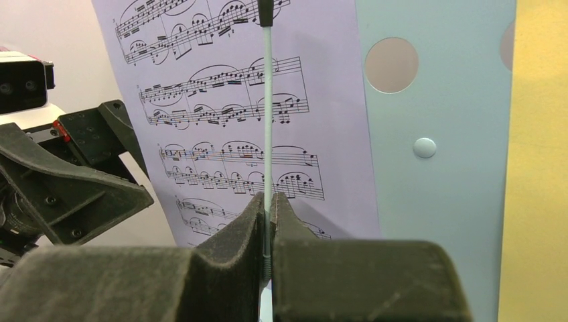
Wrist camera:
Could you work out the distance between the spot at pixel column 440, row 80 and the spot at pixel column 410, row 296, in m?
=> roughly 0.092 m
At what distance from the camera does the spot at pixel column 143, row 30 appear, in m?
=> roughly 0.172 m
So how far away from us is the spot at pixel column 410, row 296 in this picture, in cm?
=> roughly 3.0 cm
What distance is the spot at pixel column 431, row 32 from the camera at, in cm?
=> roughly 9.8 cm
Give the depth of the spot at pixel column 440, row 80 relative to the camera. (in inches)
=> roughly 4.0 in
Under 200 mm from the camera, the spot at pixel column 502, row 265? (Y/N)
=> Y
